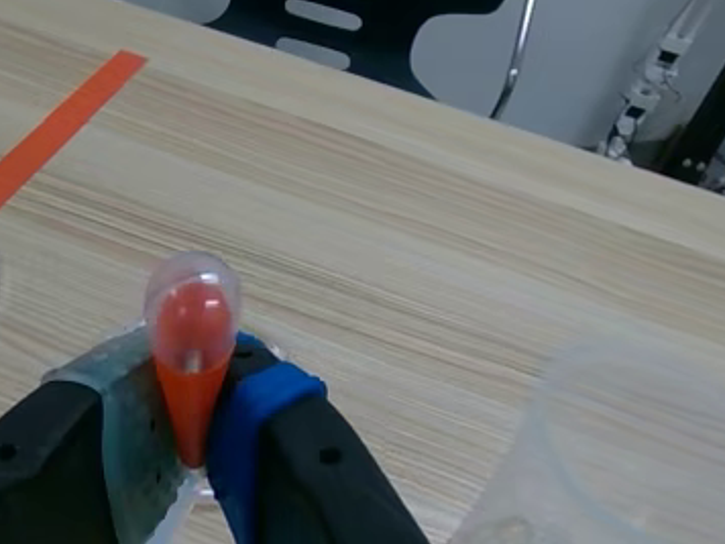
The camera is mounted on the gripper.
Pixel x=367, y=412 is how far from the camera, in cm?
32.9 cm
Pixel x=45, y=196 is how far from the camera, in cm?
37.6 cm
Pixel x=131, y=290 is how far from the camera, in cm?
34.5 cm
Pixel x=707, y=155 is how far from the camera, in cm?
175.6 cm
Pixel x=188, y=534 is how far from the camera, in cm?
26.6 cm
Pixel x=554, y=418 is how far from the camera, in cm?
23.7 cm
